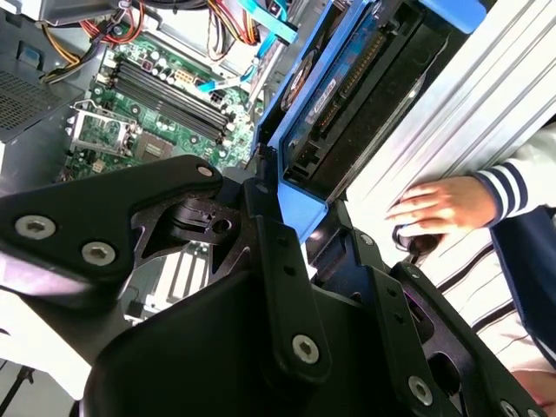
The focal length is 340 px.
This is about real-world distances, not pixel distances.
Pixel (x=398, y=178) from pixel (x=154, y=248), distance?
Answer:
0.437m
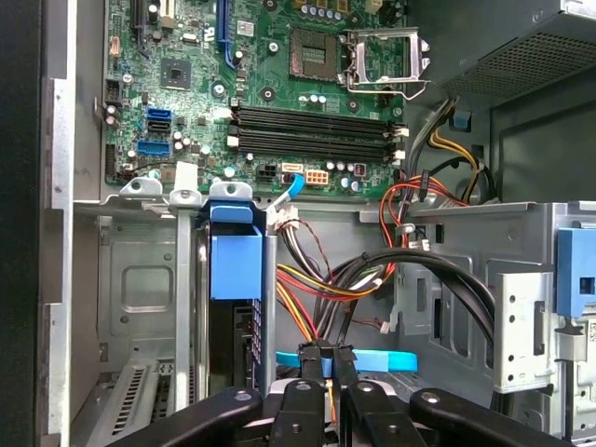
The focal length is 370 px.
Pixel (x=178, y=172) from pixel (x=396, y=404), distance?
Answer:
0.186m
